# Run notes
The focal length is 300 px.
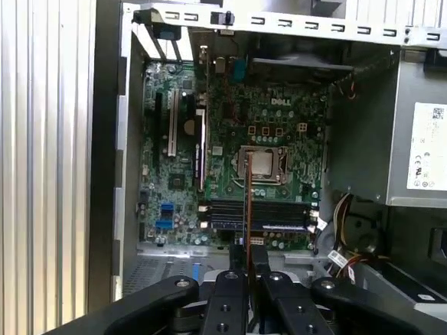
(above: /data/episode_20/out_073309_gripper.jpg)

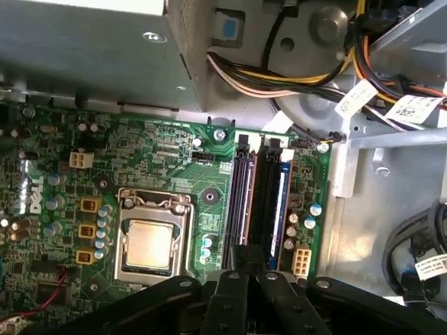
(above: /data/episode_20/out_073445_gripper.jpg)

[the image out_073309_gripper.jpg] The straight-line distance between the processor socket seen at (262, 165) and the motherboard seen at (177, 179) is 4.5 inches.
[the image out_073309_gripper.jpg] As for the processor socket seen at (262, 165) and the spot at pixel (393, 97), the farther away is the processor socket seen at (262, 165).
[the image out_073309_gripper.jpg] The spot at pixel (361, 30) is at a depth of 9.8 inches.
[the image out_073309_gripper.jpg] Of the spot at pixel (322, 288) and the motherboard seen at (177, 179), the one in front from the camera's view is the spot at pixel (322, 288).
